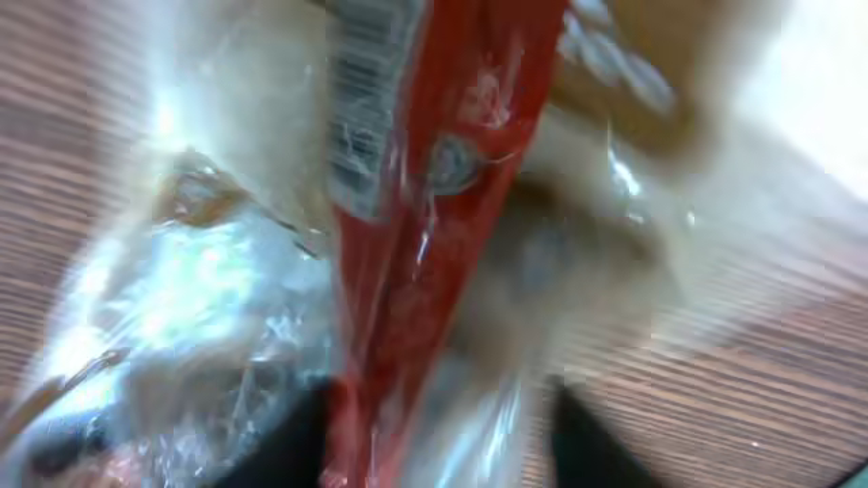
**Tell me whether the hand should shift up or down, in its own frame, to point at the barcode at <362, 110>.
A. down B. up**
B. up

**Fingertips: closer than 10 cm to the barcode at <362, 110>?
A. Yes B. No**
A. Yes

